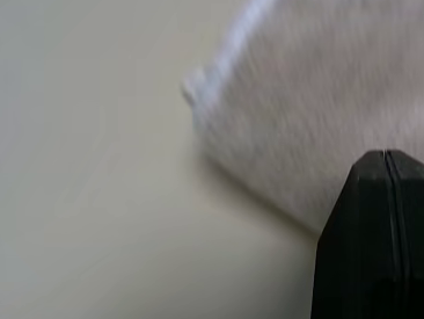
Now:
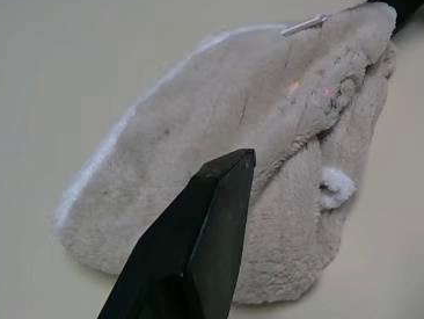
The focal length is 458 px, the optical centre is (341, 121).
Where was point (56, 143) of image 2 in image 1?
[138, 49]
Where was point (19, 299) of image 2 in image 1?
[121, 240]
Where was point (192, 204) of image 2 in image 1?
on the gripper
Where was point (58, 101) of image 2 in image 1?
out of view
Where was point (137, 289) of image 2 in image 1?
on the gripper
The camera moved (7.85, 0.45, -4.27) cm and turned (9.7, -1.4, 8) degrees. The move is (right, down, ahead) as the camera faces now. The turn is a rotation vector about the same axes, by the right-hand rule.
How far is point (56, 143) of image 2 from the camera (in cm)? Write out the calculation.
Same point in image 1: (138, 49)
Lens distortion: small
With the camera's turn undone = (138, 49) rotated by (-9.7, 1.4, -8) degrees = (150, 155)
Disparity in x = 150 - 56 = 94 px
Pixels from centre = 150 - 341 = -191 px
Depth = (focal length · move right - pixels from centre · move ahead) / disparity = (458 · 7.85 - (-191) · (-4.27)) / 94 = (3595.3 - 815.57) / 94 = 2779.73 / 94 = 29.6 cm
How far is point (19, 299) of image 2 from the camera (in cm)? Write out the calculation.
Same point in image 1: (121, 240)
Lens distortion: too large to triangulate
Depth ≈ 21.3 cm
